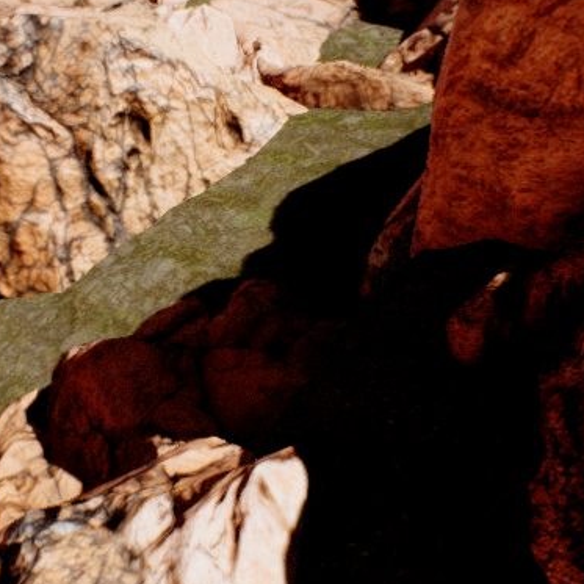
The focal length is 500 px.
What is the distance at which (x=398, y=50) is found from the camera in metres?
23.3

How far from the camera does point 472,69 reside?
5.54 metres

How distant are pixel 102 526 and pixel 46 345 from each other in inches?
373

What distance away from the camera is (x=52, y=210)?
48.8 ft

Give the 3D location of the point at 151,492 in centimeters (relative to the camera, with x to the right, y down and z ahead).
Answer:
(-168, 228, 602)

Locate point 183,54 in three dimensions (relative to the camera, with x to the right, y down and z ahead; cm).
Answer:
(-408, -904, 1751)

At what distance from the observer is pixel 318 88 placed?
21393 millimetres

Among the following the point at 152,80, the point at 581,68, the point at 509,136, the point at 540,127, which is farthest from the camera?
the point at 152,80

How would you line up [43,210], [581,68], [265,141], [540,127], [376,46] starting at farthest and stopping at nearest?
[376,46] > [265,141] > [43,210] > [540,127] > [581,68]

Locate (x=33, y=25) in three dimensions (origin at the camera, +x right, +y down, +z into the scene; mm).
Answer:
(-8908, -9190, 15007)

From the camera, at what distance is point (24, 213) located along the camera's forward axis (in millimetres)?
14718

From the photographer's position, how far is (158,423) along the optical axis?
9068mm

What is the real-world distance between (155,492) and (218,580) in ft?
4.16

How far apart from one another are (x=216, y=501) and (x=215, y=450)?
176cm

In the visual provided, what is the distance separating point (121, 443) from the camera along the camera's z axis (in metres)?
9.95

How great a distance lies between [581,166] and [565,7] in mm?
1418

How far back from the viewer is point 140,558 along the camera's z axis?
5270mm

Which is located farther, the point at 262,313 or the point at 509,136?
the point at 262,313

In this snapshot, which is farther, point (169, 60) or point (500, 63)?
point (169, 60)

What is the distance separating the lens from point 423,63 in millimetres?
21996

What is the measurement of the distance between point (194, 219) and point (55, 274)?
16.2 ft

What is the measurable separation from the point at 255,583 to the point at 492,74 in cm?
562

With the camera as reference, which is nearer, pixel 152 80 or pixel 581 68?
pixel 581 68
